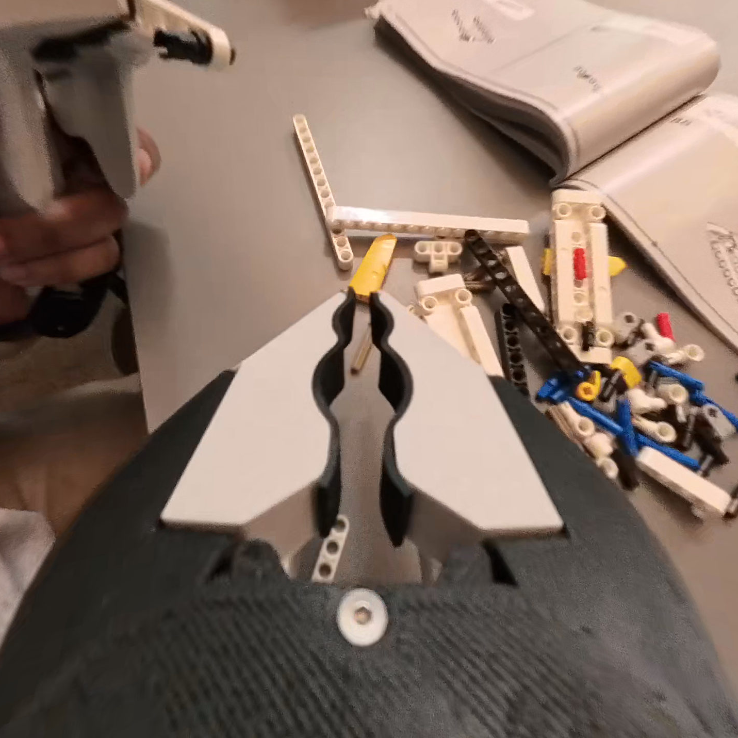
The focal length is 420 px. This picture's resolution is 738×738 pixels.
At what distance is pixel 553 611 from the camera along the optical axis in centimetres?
5.4

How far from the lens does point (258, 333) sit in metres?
0.195

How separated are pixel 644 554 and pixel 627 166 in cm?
22.7

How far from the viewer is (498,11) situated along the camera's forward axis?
0.851 feet

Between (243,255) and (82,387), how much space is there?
18.7cm

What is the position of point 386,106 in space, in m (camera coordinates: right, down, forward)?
(0.010, -0.164, 0.242)

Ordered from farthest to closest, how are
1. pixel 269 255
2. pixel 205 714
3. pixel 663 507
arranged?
pixel 269 255 > pixel 663 507 > pixel 205 714

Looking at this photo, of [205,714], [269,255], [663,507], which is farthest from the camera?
[269,255]

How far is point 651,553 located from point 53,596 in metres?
0.083

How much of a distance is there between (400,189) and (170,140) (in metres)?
0.137

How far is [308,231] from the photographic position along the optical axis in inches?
8.38

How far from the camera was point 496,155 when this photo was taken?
232 mm

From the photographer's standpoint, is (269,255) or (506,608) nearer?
(506,608)

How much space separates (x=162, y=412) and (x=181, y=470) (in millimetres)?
122

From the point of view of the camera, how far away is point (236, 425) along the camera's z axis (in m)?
0.082

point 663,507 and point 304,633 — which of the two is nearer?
point 304,633

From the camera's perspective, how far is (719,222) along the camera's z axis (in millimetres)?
210

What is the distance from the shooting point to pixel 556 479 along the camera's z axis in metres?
0.074

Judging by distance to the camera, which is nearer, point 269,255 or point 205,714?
point 205,714

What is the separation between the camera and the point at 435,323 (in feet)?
0.605

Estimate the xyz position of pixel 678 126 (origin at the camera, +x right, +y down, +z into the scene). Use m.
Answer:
(0.174, -0.138, 0.224)

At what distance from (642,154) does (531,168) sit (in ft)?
0.189

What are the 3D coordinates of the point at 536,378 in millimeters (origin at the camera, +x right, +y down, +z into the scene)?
(75, 3, 192)
